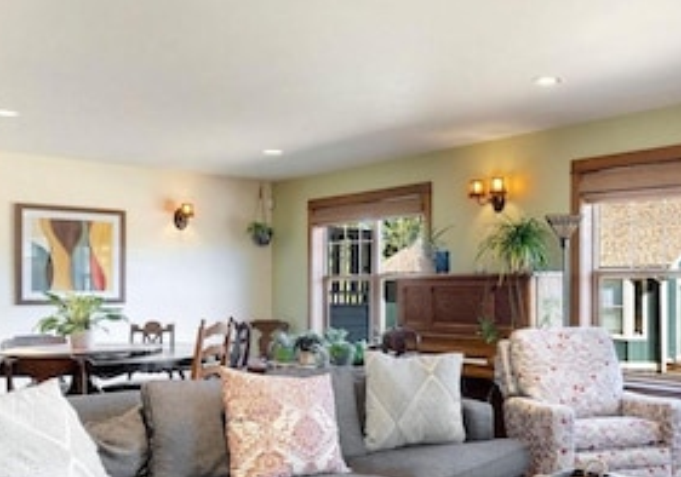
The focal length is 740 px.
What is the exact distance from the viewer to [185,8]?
3518 mm

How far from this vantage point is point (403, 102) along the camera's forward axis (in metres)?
4.88

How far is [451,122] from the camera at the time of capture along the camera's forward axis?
17.5 feet

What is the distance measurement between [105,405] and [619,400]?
267 cm

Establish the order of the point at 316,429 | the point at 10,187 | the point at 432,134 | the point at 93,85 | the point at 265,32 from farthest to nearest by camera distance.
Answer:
1. the point at 10,187
2. the point at 432,134
3. the point at 93,85
4. the point at 265,32
5. the point at 316,429

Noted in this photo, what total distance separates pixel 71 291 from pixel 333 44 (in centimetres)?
435

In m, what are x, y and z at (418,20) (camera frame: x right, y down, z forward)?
(0.37, -0.98, 3.44)

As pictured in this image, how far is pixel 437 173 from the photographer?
636 centimetres

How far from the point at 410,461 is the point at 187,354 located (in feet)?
8.53

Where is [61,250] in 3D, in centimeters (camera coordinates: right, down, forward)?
(-236, 15, 728)

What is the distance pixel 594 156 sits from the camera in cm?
503

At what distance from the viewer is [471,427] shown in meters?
3.74

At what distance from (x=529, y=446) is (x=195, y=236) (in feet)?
16.7

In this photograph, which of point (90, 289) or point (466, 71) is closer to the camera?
point (466, 71)

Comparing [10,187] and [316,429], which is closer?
[316,429]

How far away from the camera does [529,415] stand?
11.9 ft

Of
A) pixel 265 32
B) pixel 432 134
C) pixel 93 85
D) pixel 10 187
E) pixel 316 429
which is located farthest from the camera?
pixel 10 187

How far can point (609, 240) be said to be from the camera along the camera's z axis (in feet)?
16.6

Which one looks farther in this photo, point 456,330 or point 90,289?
point 90,289

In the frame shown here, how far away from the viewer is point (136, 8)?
3564 mm

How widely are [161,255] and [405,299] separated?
8.91 ft

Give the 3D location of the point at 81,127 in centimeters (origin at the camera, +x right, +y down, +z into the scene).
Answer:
(-178, -77, 600)

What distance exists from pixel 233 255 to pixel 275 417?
523 cm
